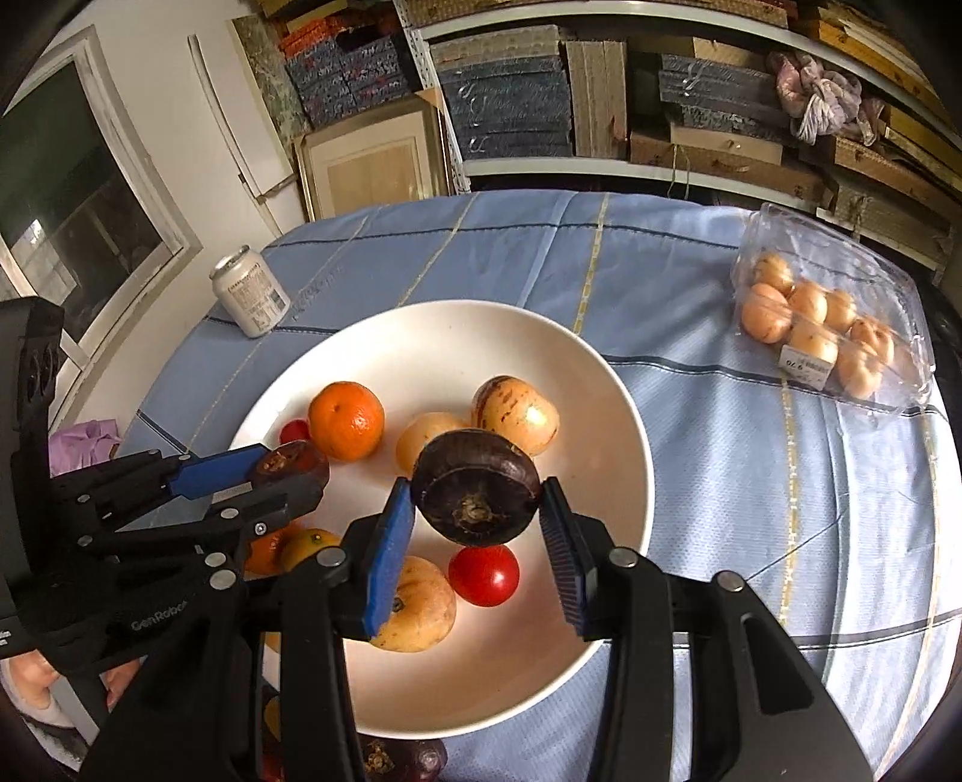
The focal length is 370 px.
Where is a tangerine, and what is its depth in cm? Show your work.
Pixel: (346, 420)
Edge pixels: (346, 381), (346, 462)
Size in the image = 462 - 381 = 81 px
Actual size ≈ 4.6 cm
Distance = focal length × actual size / size in the image = 370 × 4.6 / 81 = 21.0 cm
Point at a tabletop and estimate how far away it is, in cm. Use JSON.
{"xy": [722, 452], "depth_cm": 17.3}
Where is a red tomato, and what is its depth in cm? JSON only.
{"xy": [484, 576], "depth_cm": 13.8}
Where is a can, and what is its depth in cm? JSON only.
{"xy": [250, 290], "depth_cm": 31.1}
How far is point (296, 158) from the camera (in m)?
1.139
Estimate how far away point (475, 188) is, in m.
1.182
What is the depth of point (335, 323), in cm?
32.7
